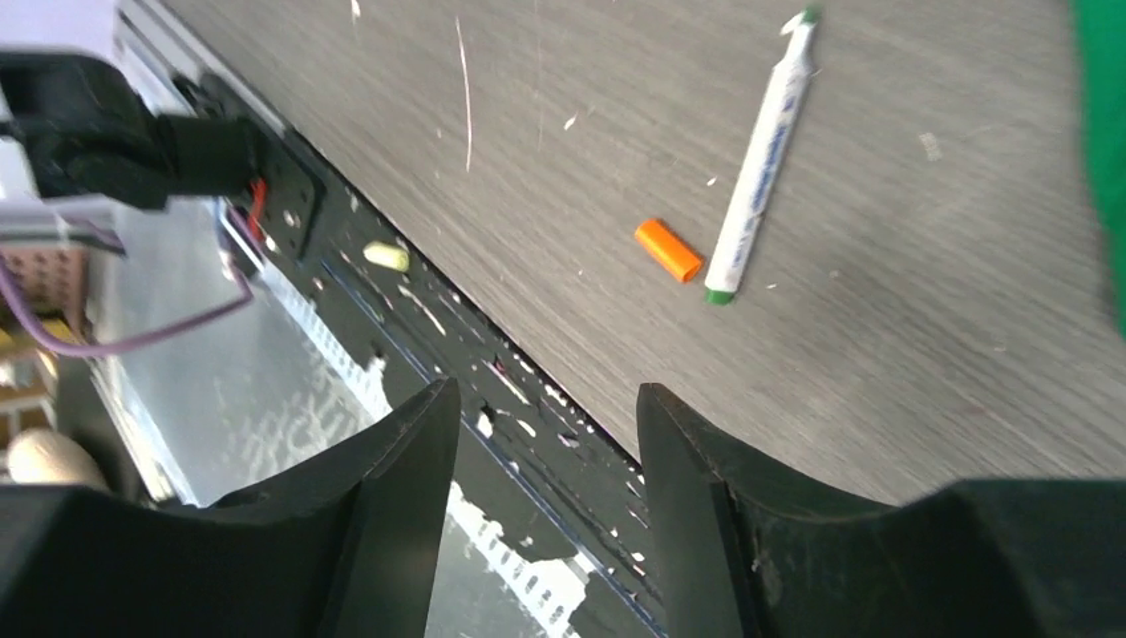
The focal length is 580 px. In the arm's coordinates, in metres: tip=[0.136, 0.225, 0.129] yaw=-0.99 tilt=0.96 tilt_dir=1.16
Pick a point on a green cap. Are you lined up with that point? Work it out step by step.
Green cap: pixel (721, 298)
Spot straight below the gripper: (722, 341)
Gap right in the image ≈ 0.002 m
Gap up in the image ≈ 0.019 m
Image right, in the arm's axes = (cos(yaw), sin(yaw)) = (cos(-0.99), sin(-0.99)) = (0.549, -0.836)
Image up, in the arm's axes = (-sin(yaw), cos(yaw)) = (0.836, 0.549)
Move = gap right · image right + gap up · image up = 0.002 · (0.549, -0.836) + 0.019 · (0.836, 0.549) = (0.017, 0.009) m
Goal = tip + move = (0.136, 0.225) + (0.017, 0.009) = (0.153, 0.234) m
Length of the move = √(0.017² + 0.009²) = 0.019 m
Lined up (within 0.02 m)? 0.019 < 0.02, so yes
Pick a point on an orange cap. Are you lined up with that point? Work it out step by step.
Orange cap: pixel (669, 251)
Spot straight below the gripper: (722, 341)
Gap right in the image ≈ -0.021 m
Gap up in the image ≈ 0.038 m
Image right, in the arm's axes = (cos(yaw), sin(yaw)) = (cos(-0.99), sin(-0.99)) = (0.549, -0.836)
Image up, in the arm's axes = (-sin(yaw), cos(yaw)) = (0.836, 0.549)
Move = gap right · image right + gap up · image up = -0.021 · (0.549, -0.836) + 0.038 · (0.836, 0.549) = (0.020, 0.038) m
Goal = tip + move = (0.136, 0.225) + (0.020, 0.038) = (0.156, 0.263) m
Length of the move = √(0.020² + 0.038²) = 0.043 m
Lined up (within 0.02 m)? 0.043 ≥ 0.02, so no
